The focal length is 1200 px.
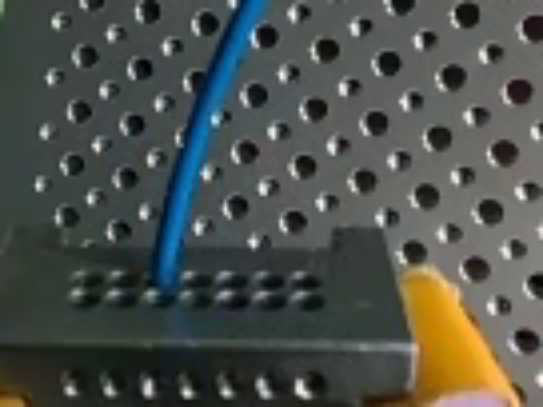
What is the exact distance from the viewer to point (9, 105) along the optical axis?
0.41 metres

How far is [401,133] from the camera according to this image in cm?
38.5

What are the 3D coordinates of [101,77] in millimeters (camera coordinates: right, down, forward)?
(-57, -43, 403)

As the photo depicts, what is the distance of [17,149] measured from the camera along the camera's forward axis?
0.42 metres

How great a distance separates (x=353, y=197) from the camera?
0.40 metres

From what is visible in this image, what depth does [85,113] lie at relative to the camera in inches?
16.22

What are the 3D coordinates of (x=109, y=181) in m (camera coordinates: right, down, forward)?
(-0.056, -0.008, 0.415)

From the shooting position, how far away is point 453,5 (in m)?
0.37

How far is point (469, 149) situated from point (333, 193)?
46 millimetres

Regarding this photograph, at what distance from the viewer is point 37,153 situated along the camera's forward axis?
41.8 cm

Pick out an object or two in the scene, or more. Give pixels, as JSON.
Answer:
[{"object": "connector", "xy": [197, 313]}]

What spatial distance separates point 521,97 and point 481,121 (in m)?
0.01

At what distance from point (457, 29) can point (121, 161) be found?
122 millimetres

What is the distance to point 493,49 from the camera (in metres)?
0.37
